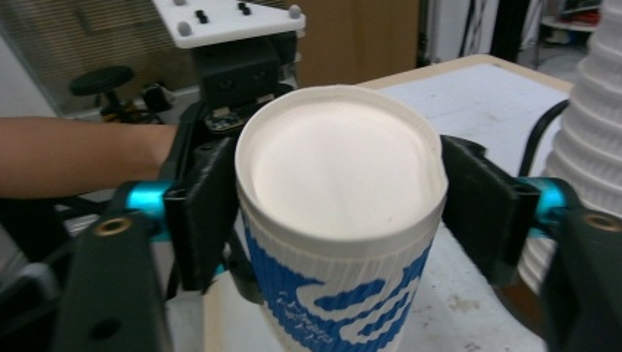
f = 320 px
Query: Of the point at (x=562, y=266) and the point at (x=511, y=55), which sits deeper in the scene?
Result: point at (x=511, y=55)
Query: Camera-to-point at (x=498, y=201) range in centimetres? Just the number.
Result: 7.4
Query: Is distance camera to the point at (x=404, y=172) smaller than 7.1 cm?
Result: no
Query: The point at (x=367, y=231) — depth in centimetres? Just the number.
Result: 7.6
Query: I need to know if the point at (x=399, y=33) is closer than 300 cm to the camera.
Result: yes
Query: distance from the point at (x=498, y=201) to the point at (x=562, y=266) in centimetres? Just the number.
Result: 1.7
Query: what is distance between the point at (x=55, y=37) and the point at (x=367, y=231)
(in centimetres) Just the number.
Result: 261.7
